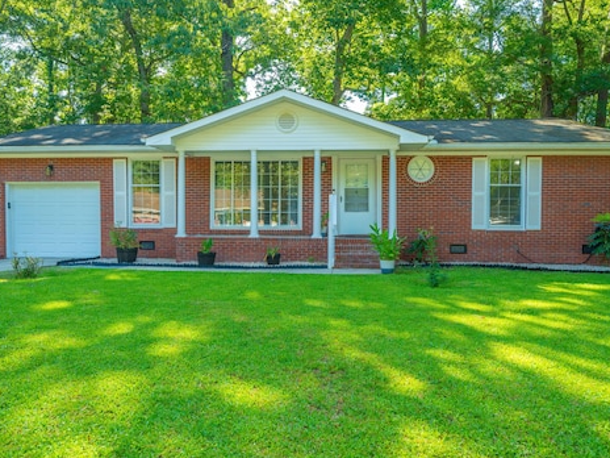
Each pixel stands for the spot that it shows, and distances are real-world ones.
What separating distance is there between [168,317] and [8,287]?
334cm

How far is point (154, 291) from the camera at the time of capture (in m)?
6.90

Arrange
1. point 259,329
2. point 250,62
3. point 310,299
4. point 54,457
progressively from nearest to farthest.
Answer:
point 54,457, point 259,329, point 310,299, point 250,62

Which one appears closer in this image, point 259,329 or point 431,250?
point 259,329

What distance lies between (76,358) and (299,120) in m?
7.78

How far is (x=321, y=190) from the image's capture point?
11.8 m

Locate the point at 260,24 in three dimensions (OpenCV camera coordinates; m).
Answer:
(-1.83, -8.44, 19.48)

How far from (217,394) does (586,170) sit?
11.0 m

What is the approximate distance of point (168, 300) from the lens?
6250 millimetres

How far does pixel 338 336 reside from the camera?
4658 mm

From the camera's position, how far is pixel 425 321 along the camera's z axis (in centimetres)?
525

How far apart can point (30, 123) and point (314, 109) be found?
15484 millimetres

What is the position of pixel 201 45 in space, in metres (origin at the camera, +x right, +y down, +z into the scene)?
(-4.01, -7.11, 18.22)

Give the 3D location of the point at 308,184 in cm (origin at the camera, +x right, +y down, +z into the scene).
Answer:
(8, -111, 1184)

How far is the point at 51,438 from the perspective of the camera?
2.56 meters

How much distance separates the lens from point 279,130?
34.8 feet

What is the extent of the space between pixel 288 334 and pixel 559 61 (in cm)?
1846

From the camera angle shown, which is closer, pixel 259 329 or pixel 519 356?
pixel 519 356

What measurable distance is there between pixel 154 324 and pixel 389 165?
7310 mm

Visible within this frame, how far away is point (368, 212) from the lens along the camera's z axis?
1191 centimetres

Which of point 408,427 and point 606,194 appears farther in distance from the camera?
point 606,194

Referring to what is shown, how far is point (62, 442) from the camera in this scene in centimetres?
252

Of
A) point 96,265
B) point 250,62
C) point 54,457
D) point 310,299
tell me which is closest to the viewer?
point 54,457
